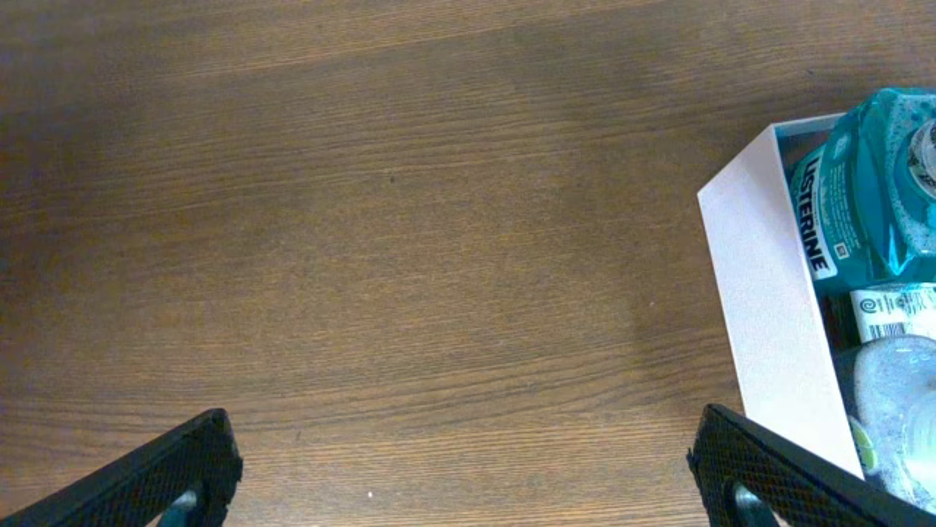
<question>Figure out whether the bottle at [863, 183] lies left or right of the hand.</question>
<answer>right</answer>
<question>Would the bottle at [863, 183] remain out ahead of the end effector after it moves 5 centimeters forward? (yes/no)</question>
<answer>Yes.</answer>
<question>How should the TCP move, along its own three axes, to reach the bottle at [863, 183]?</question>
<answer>15.2 centimeters to the right, 2.1 centimeters up, 10.5 centimeters forward.</answer>
